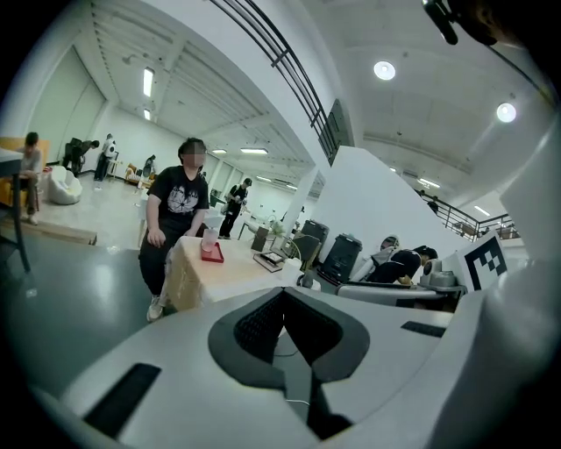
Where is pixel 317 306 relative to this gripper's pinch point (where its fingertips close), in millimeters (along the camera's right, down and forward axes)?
(15, -2, -37)

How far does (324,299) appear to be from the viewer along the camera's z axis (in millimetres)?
81

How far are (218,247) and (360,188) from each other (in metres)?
3.617

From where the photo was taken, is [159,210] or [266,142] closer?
[159,210]

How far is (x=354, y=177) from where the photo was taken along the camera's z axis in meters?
3.259

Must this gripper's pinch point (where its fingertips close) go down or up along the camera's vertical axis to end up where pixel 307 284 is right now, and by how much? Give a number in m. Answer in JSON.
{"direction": "down", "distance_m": 0.258}

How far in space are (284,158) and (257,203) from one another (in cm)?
299.2

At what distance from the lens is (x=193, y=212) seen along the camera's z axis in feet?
3.268

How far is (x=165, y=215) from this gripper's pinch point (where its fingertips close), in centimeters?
110.1

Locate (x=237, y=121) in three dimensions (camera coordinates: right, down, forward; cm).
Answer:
(-102.8, -242.7, 260.4)

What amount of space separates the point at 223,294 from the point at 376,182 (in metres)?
3.959

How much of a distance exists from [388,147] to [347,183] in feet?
11.994

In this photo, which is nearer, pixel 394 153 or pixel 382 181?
pixel 382 181

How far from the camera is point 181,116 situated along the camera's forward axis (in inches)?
106.64

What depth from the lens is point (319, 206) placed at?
11.844ft

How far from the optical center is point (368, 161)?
313.5cm

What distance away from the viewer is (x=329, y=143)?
3.463 m

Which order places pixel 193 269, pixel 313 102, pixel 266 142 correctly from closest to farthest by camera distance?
pixel 193 269 < pixel 313 102 < pixel 266 142

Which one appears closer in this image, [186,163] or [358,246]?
[186,163]

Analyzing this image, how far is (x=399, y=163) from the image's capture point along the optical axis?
4.101 m

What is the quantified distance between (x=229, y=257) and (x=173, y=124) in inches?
224.40

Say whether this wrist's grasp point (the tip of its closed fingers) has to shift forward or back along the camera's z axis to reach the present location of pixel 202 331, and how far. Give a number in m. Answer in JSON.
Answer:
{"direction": "back", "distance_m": 0.062}

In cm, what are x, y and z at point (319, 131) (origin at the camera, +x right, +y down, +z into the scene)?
(95.9, -233.2, 287.2)

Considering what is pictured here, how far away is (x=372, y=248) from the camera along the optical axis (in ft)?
9.236

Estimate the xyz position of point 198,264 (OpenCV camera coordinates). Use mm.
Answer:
(-331, 164, 468)

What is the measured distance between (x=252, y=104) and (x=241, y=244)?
2.545 meters

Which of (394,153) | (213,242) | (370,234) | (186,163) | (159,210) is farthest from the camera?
(394,153)
